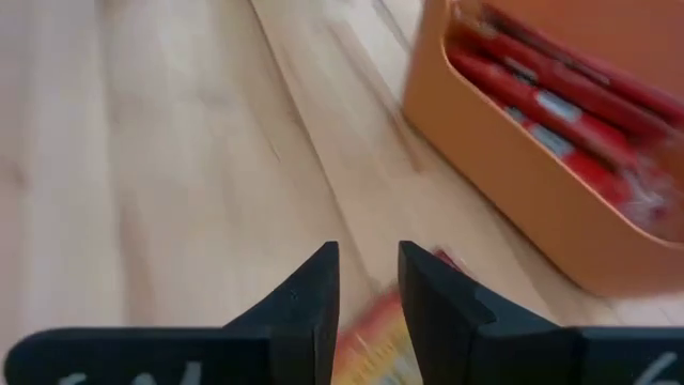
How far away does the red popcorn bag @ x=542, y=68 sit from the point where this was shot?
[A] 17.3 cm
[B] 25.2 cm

B

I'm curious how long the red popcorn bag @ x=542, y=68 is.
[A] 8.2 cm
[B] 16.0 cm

B

